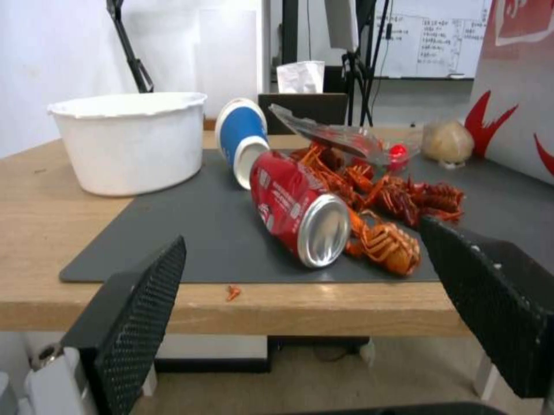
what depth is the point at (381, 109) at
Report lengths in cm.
283 cm.
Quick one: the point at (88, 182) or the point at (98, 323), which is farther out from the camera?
The point at (88, 182).
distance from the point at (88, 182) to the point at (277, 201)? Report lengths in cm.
29 cm.
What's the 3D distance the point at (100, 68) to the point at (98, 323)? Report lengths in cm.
91 cm.
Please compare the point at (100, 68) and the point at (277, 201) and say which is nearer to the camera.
The point at (277, 201).
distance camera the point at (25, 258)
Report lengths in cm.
28 cm.
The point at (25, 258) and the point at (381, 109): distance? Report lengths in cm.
298 cm.
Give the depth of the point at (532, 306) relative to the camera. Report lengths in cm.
6 cm.
